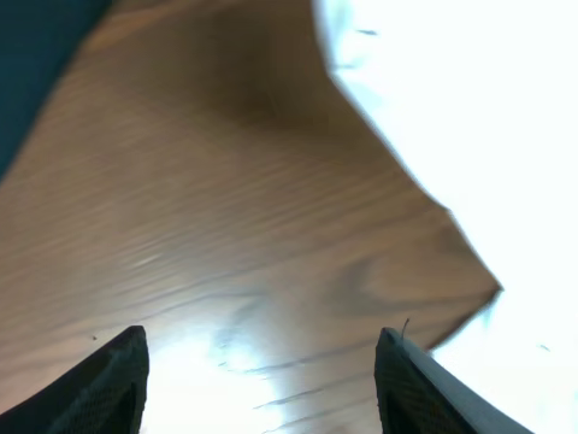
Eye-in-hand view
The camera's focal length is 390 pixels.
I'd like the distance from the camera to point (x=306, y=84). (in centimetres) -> Approximately 24.9 cm.
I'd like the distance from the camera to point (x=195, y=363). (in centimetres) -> Approximately 24.8 cm.
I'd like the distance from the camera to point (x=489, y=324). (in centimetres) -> Approximately 27.2 cm.
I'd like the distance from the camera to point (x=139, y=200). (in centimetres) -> Approximately 23.9 cm.
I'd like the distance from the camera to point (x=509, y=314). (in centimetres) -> Approximately 27.4 cm.
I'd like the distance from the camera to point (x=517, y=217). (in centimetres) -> Approximately 27.1 cm.
